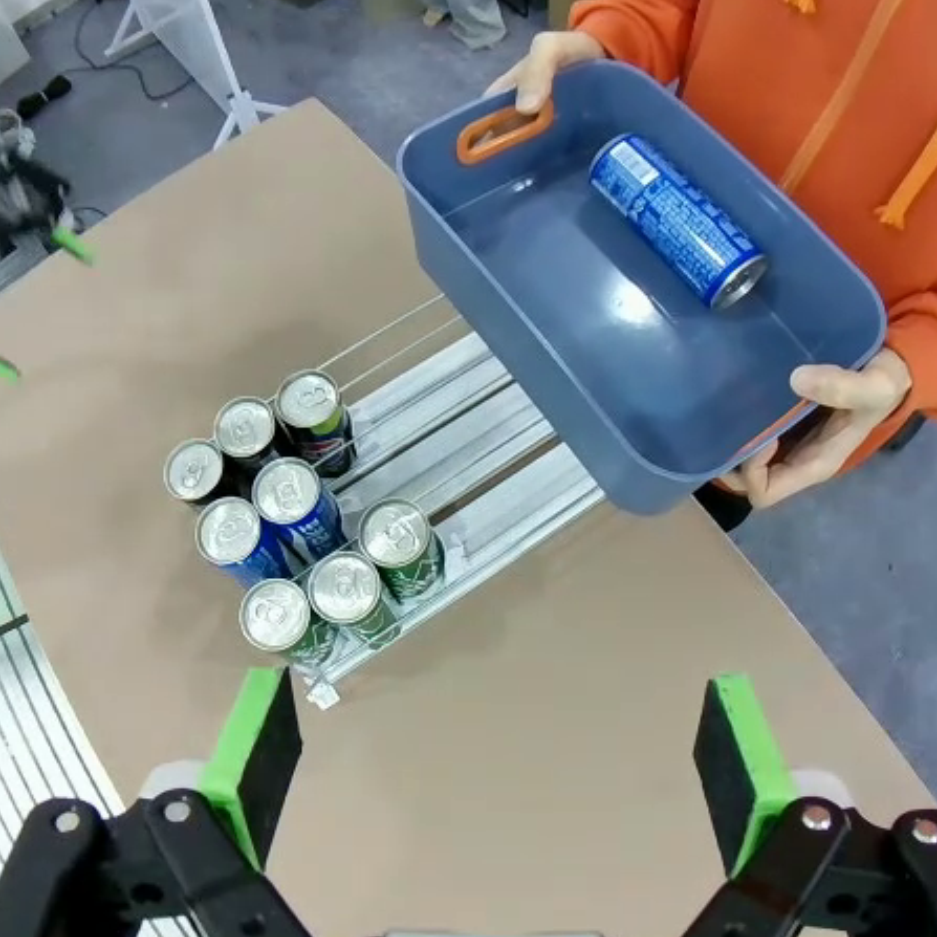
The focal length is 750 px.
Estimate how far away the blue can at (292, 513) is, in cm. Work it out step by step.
Physical size ≈ 4.8 cm
Edges: (274, 527), (326, 488)
Apparent size = √((326 − 274)² + (527 − 488)²) = 65 px
Distance from the camera = focal length × physical size / apparent size = 750 × 4.8 / 65 = 55.4 cm
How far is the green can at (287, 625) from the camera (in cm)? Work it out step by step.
Physical size ≈ 4.8 cm
Edges: (274, 652), (304, 592)
Apparent size = √((304 − 274)² + (652 − 592)²) = 67 px
Distance from the camera = focal length × physical size / apparent size = 750 × 4.8 / 67 = 53.7 cm
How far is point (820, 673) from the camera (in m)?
0.624
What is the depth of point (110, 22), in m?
2.306
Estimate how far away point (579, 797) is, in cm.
59.4
